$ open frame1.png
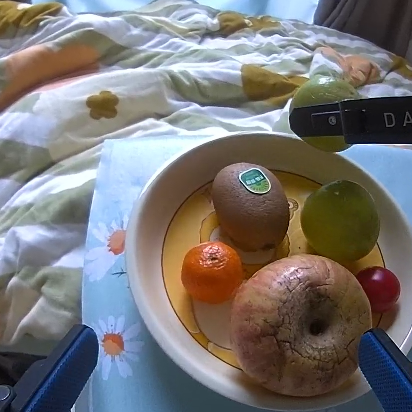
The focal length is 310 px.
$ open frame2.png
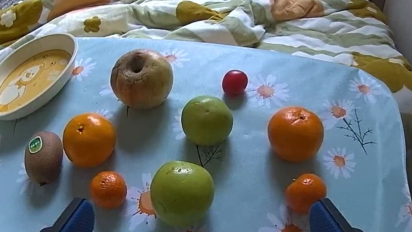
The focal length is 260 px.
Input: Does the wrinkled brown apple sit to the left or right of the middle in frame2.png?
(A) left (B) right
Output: (A)
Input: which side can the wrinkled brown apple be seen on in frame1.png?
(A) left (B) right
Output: (B)
